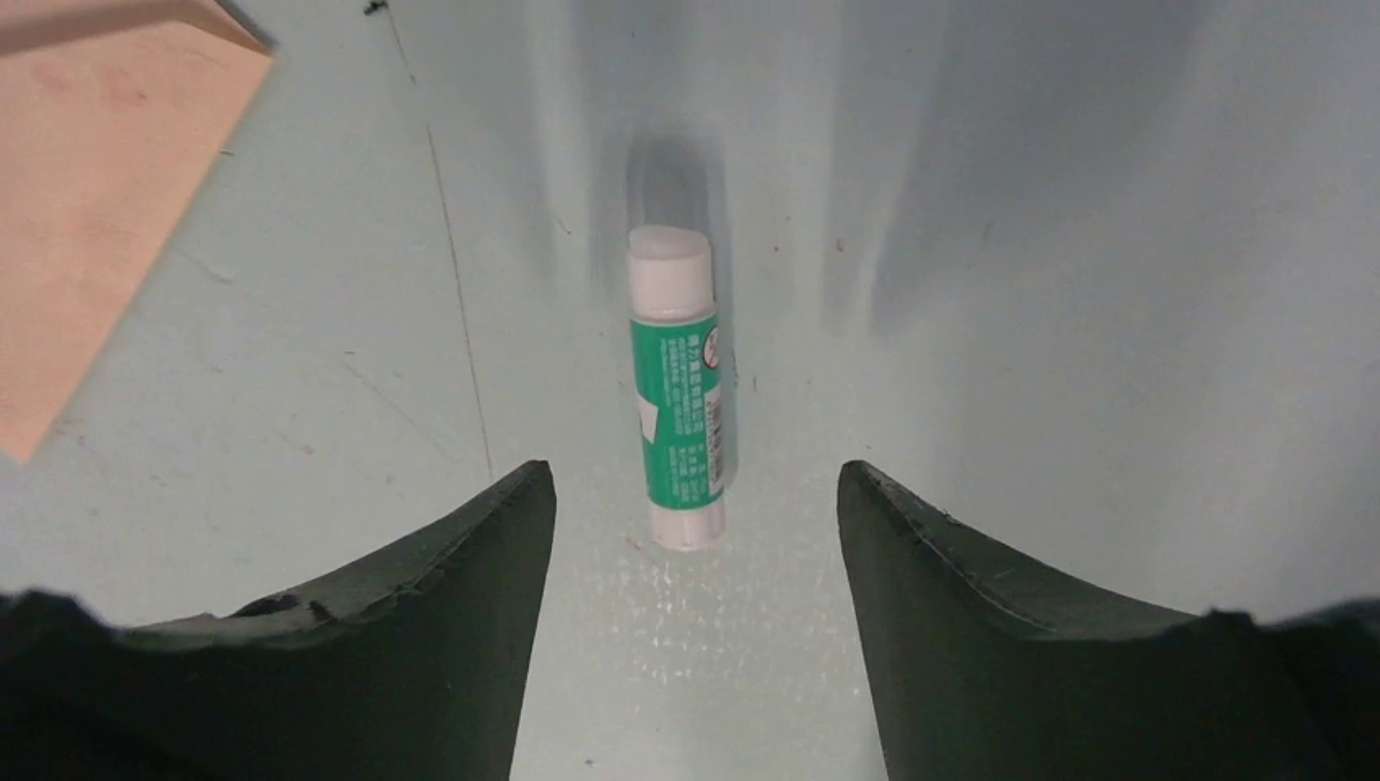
Q: real length of the glue stick at column 668, row 251? No need to be exact.
A: 77 millimetres
Q: check: width of the glue stick at column 668, row 251 < 30 millimetres?
A: yes
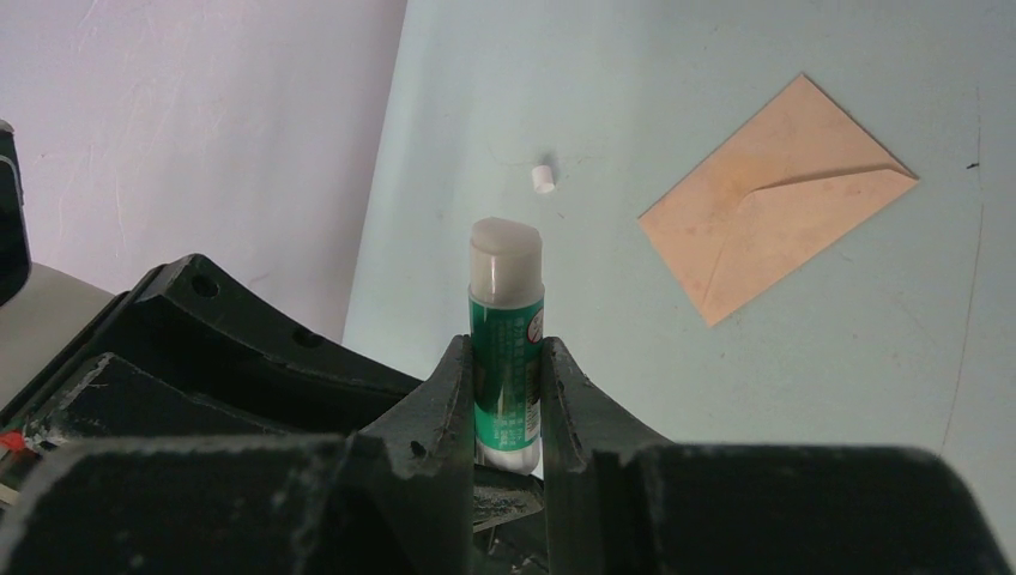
Q: check: width of the envelope at column 798, row 179 < 190 millimetres?
A: yes
